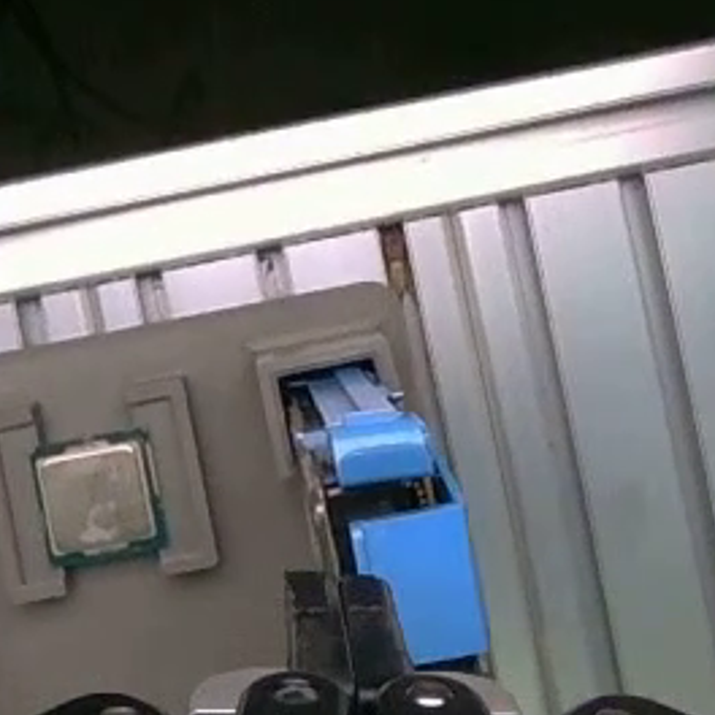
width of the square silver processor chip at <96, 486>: 3.4 centimetres.
